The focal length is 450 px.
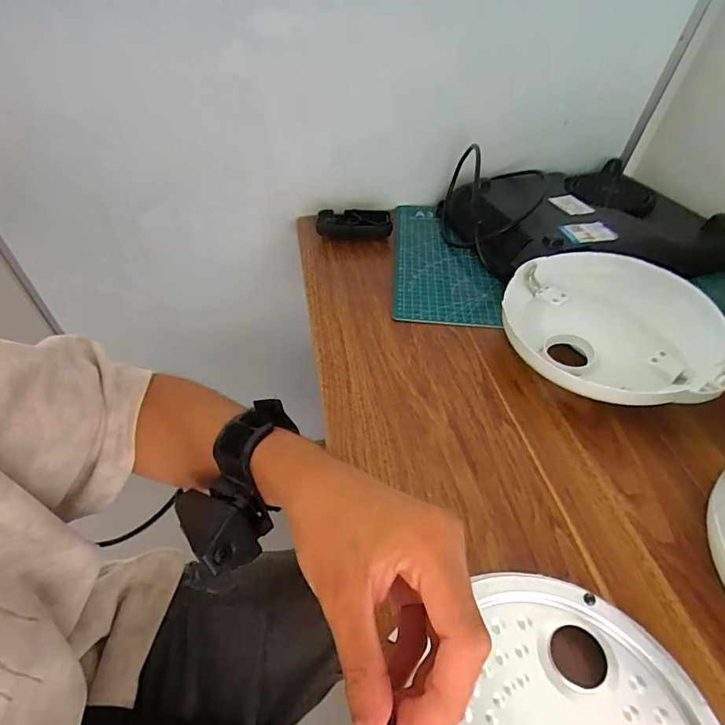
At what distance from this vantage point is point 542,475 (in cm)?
38.2

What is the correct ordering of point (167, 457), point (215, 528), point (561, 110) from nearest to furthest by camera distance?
1. point (215, 528)
2. point (167, 457)
3. point (561, 110)

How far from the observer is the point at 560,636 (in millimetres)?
280

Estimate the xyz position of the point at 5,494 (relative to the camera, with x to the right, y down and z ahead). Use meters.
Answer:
(-0.201, 0.074, 0.254)

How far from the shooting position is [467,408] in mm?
435

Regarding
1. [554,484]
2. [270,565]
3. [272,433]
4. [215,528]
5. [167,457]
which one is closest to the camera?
[215,528]

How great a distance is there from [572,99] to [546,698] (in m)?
0.72

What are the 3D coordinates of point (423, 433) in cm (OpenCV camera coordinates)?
(5.5, 6.4, 40.7)

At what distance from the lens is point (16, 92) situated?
0.98 m

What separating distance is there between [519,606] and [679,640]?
10.9 centimetres

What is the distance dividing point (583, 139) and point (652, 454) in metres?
0.56

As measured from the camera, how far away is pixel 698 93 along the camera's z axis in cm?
66.1

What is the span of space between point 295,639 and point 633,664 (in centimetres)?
30.5

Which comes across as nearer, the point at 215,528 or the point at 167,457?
the point at 215,528

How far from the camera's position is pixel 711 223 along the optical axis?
0.60 metres

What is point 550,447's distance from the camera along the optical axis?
40.3 cm

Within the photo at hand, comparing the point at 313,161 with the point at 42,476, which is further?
the point at 313,161

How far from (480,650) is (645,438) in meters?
0.34

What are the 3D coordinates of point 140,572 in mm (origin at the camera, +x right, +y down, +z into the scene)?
(-220, 208, 448)

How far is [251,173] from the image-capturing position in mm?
823

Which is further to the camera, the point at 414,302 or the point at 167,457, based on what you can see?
the point at 414,302

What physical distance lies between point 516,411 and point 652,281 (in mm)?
217

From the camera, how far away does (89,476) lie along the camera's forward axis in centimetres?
34.3
